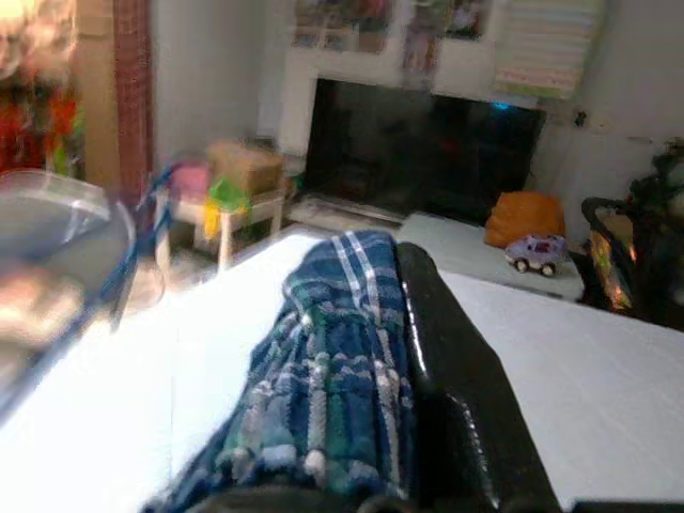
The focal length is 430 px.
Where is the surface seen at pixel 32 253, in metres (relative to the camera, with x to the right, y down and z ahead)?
(-0.636, 0.003, 0.887)

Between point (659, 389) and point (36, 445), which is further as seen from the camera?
point (659, 389)

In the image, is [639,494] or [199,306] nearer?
[639,494]

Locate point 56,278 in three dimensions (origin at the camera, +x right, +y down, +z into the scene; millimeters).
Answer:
(-582, 53, 879)

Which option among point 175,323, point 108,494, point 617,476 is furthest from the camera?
point 175,323

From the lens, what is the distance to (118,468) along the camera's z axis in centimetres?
34.0

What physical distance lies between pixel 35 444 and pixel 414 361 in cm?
40.8

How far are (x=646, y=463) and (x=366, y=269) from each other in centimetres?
52.0

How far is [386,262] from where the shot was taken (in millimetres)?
76

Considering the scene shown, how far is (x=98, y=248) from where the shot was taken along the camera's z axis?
86.0cm

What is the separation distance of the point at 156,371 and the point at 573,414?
0.463 meters

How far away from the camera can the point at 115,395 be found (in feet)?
1.354

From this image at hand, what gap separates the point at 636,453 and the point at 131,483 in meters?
0.483

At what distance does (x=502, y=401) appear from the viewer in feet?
0.203

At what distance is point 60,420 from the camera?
37.6 centimetres

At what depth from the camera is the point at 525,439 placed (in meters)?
0.062

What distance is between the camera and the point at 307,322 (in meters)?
0.073

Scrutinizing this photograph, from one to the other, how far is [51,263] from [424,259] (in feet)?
3.274

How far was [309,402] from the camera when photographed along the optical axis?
62mm

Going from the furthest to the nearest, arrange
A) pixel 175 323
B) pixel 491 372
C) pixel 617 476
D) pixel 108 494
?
pixel 175 323, pixel 617 476, pixel 108 494, pixel 491 372

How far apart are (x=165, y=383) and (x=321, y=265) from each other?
0.422 metres

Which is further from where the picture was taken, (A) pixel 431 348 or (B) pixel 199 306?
(B) pixel 199 306

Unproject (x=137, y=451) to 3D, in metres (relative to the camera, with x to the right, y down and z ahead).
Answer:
(-0.170, 0.164, 0.357)
